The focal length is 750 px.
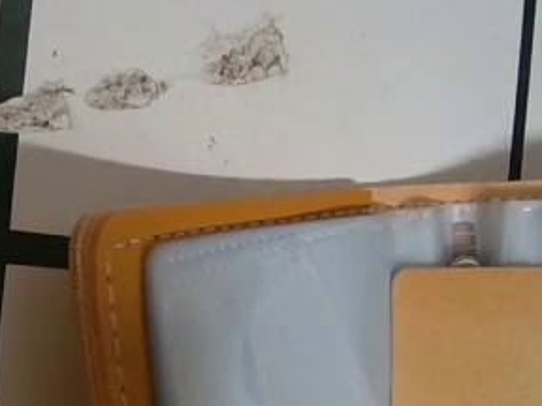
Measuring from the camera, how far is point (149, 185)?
96mm

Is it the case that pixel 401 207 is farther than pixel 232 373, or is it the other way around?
pixel 401 207

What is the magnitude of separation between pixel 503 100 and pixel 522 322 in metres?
0.043

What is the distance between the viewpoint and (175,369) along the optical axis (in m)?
0.084

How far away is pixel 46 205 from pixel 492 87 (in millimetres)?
90

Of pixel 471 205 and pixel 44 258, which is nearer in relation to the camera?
pixel 44 258

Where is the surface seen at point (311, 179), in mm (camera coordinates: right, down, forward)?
(6, -3, 114)

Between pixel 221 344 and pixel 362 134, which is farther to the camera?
pixel 362 134

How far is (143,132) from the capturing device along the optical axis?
95mm

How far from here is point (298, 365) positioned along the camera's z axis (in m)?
0.101

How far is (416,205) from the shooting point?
0.404 ft

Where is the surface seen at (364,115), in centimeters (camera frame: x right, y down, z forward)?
(1.4, -1.4, 12.2)

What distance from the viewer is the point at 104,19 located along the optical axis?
9.2 cm

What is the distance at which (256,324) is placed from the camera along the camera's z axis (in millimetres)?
95

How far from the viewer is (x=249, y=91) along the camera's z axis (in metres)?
0.107

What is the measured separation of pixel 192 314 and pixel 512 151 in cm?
8.5

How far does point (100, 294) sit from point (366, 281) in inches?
1.82

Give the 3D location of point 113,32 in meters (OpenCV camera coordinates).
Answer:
(-0.020, -0.021, 0.093)

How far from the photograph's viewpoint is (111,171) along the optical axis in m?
0.092

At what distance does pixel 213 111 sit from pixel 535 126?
7.7cm

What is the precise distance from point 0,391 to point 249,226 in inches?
1.47
